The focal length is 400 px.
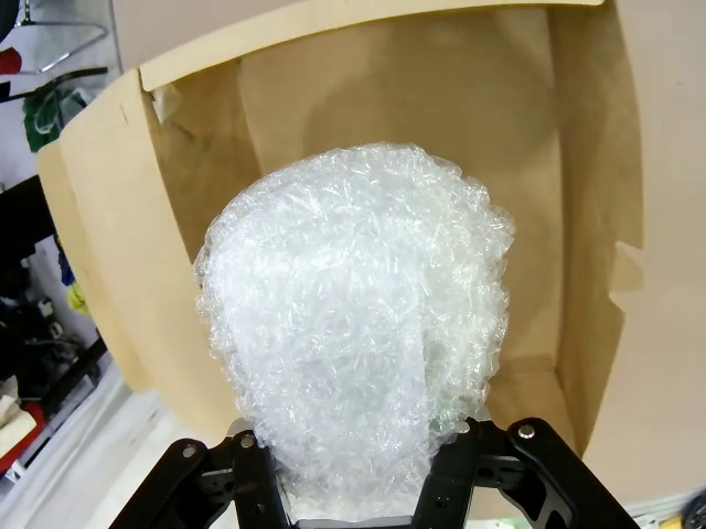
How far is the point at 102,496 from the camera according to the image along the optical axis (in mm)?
947

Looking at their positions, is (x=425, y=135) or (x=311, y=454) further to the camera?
(x=425, y=135)

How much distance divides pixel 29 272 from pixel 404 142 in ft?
7.763

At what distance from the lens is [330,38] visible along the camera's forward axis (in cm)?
19.1

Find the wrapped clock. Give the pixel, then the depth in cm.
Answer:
[359,332], 8.5 cm

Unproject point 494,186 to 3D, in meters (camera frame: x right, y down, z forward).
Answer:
(0.078, -0.047, 0.213)

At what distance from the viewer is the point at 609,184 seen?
14.1 centimetres

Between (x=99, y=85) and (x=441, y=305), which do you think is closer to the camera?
(x=441, y=305)

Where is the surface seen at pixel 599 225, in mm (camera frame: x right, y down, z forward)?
(112, -21, 160)

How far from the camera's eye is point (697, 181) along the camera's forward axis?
0.179m

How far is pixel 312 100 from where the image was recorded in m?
0.210

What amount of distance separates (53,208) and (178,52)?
8.34 inches

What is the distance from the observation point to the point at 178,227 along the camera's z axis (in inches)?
6.54

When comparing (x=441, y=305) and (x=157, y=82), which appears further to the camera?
(x=157, y=82)

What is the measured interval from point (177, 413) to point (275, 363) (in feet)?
0.788

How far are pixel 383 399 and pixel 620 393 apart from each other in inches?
10.80

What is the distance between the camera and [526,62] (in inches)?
6.99

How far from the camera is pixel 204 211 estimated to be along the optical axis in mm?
185
